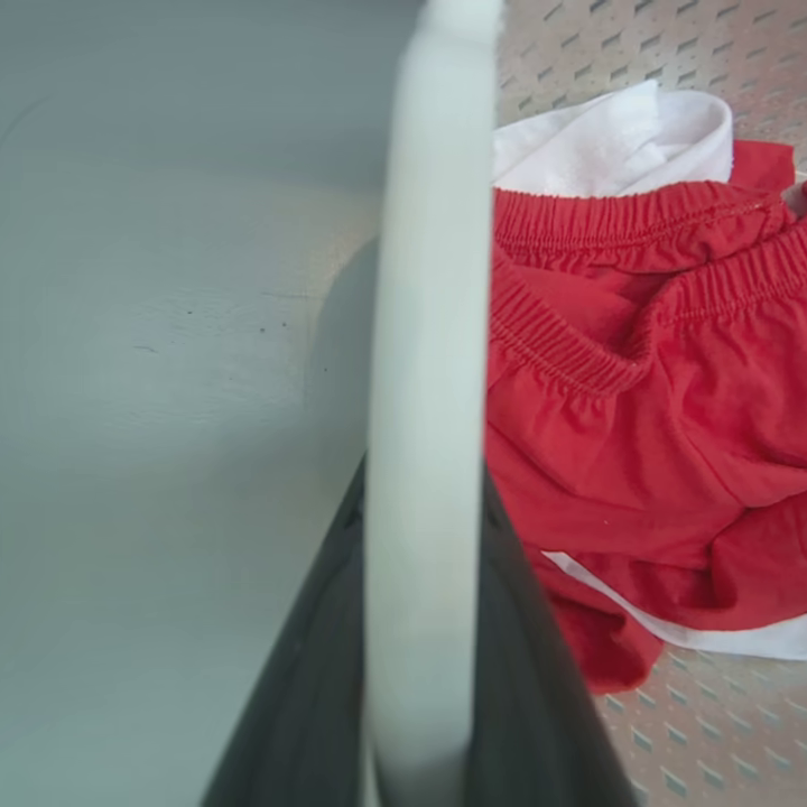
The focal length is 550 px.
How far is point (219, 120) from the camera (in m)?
0.188
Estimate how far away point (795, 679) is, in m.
0.192
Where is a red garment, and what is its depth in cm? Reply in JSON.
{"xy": [722, 332], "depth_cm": 17.1}
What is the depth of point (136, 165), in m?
0.185
